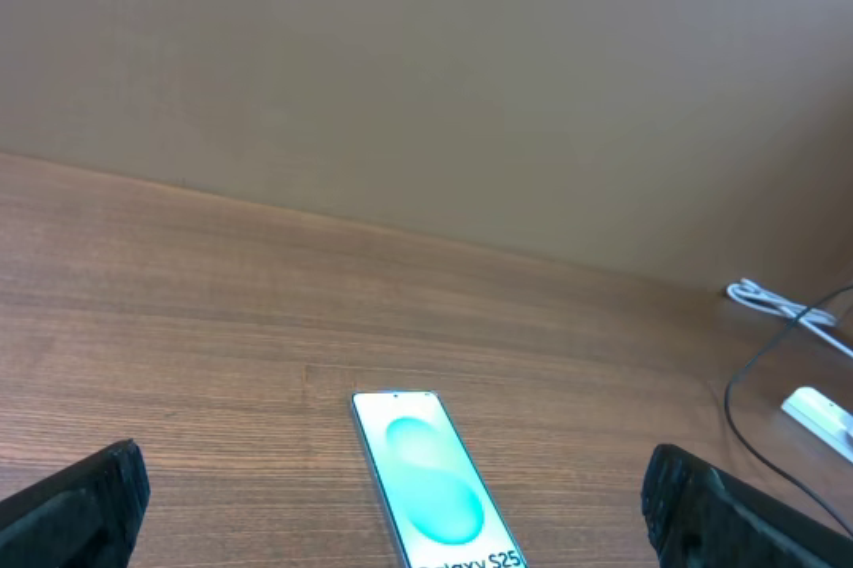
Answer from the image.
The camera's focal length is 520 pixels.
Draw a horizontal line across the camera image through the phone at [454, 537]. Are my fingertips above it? Yes.
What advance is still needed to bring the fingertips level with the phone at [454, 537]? ~12.4 cm.
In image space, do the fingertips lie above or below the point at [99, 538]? Above.
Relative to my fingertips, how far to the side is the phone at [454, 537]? Right 2.9 cm.
